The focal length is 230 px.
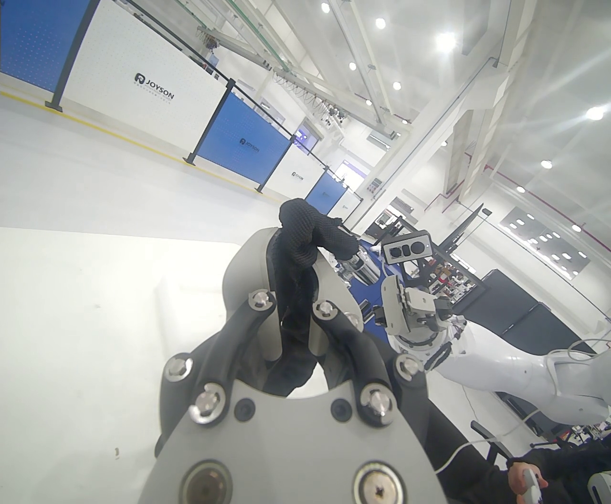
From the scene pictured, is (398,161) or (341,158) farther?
(341,158)

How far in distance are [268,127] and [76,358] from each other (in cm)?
393.8

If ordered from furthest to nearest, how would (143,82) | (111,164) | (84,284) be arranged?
(143,82) > (111,164) > (84,284)

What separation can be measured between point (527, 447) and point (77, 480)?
4.593 m

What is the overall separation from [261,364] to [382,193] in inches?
182.74

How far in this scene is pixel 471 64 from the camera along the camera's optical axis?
114.50 inches

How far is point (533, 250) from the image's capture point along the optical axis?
16.033ft

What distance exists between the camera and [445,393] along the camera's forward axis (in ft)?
8.418

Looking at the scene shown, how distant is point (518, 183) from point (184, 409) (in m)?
7.182

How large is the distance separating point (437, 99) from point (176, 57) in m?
3.760

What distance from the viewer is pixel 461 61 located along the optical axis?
9.789ft

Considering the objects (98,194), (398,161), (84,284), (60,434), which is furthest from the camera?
(398,161)

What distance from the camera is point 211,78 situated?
2.697 m

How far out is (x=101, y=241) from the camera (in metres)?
0.444

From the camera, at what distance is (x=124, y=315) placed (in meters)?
0.361

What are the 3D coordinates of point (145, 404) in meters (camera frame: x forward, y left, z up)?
(0.285, 0.198, -0.197)

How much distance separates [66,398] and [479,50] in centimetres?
466.9

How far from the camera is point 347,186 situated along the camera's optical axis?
5.862 meters

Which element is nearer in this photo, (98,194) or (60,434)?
(60,434)

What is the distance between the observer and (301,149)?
437.6 cm

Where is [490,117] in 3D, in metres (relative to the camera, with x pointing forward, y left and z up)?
(3.526, -3.192, 2.238)

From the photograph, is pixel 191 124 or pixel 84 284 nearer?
pixel 84 284

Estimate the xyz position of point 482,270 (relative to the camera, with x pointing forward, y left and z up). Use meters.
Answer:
(5.206, -4.361, -0.399)
